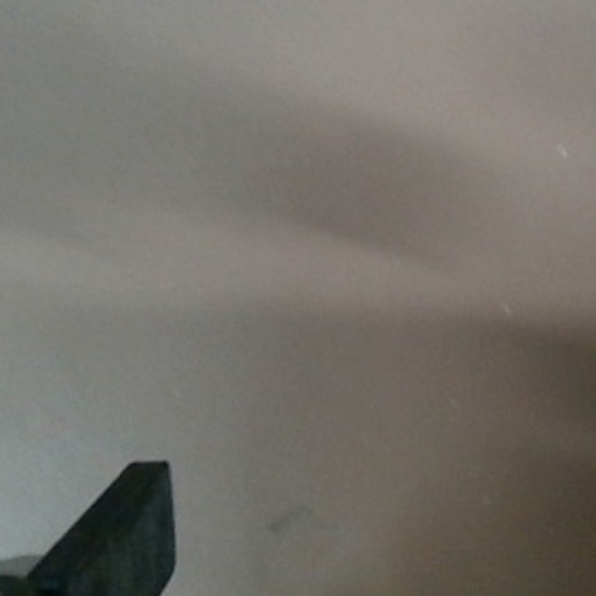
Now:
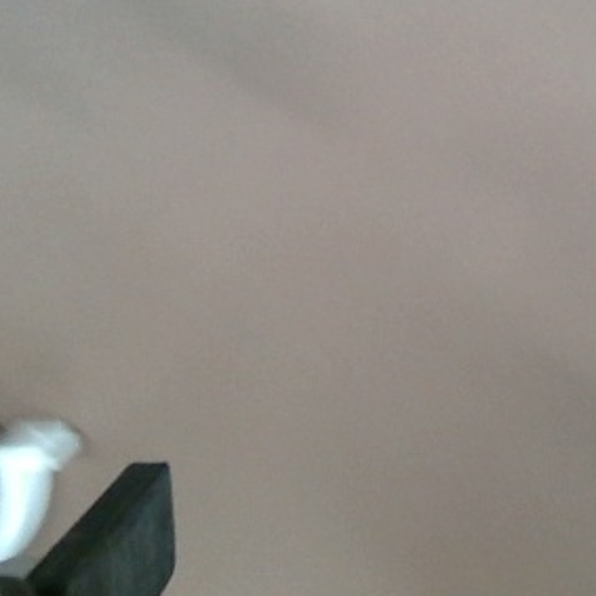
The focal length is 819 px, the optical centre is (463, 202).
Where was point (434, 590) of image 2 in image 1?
[245, 170]
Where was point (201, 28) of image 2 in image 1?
out of view
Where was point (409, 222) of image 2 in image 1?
out of view
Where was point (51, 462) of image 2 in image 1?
out of view
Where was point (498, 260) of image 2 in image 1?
out of view
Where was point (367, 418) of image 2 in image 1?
out of view
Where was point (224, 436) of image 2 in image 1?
out of view
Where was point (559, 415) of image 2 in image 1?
out of view
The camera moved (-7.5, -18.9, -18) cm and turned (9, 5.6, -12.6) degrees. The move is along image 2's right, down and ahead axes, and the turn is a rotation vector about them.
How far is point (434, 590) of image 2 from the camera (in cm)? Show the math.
Match in image 1: (245, 170)
Lens distortion: small
Corrected for the turn = (245, 170) rotated by (-9, -5.6, 12.6) degrees = (155, 242)
Parallax in y = 242 - 590 = -348 px
Pixels from centre = 242 - 202 = 40 px
Depth = (focal length × move down - pixels from centre × move ahead) / parallax = (819 × (-18.9) - 40 × (-18)) / (-348) = (-15479.1 - (-720)) / (-348) = -14759.1 / (-348) = 42.4 cm
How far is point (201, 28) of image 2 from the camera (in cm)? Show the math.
Match in image 1: out of view, so can't triangulate
Depth ≈ 34.9 cm
